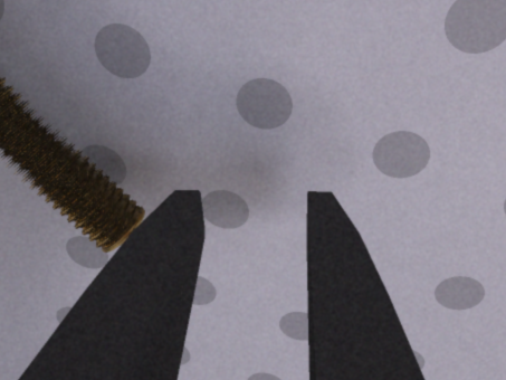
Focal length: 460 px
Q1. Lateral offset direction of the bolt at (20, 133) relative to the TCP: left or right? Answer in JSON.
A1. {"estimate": "left"}

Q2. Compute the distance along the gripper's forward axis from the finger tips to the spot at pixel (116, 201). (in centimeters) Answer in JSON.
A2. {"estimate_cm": 0.7}

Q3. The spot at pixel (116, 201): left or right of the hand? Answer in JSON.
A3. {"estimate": "left"}

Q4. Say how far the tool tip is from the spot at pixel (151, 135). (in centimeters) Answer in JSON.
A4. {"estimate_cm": 3.9}

